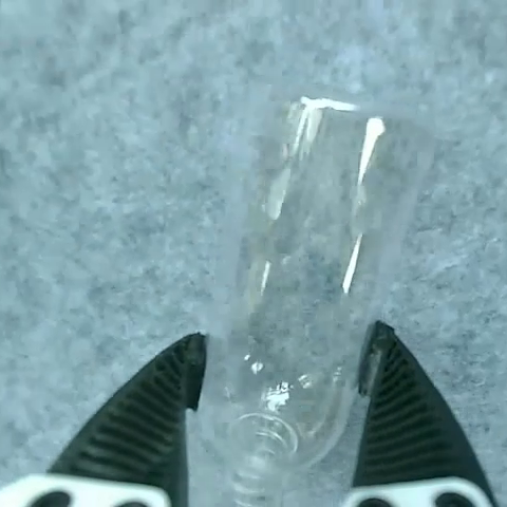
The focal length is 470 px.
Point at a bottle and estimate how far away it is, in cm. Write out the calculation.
Location: (337, 174)
Endpoints: (235, 283), (368, 326)
Apparent span = √((368 − 235)² + (326 − 283)²) = 140 px
True span ≈ 4.0 cm
Depth = focal length × true span ÷ apparent span = 470 × 4.0 ÷ 140 = 13.4 cm
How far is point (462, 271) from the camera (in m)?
0.132
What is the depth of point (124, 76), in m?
0.115
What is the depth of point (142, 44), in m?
0.112
